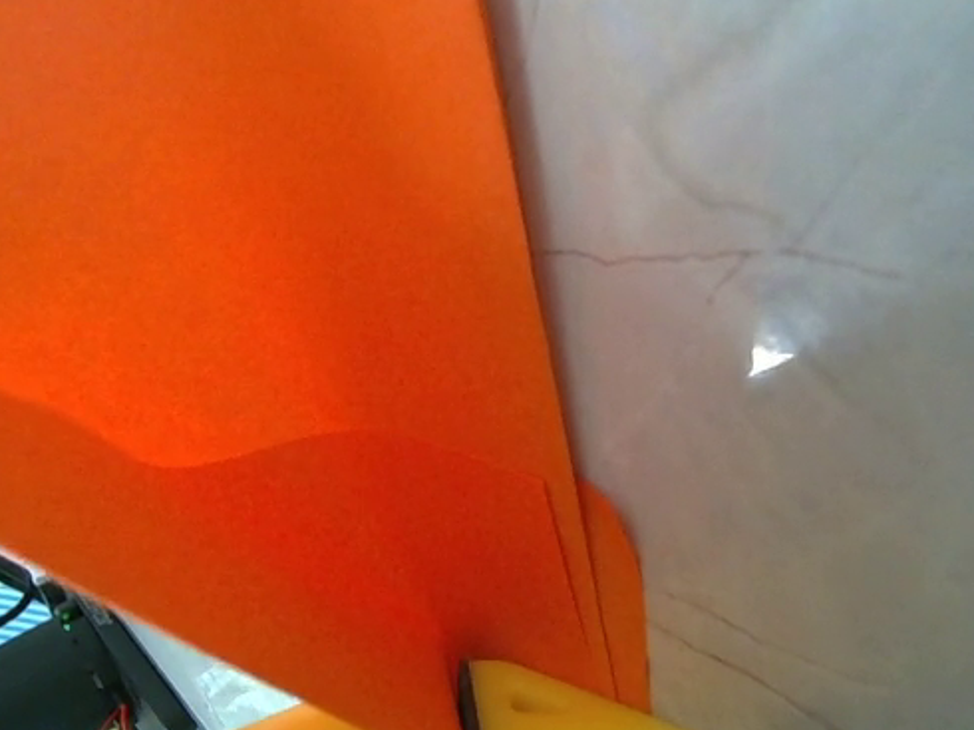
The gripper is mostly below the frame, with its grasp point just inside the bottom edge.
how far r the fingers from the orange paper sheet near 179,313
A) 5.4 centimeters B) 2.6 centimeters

A)

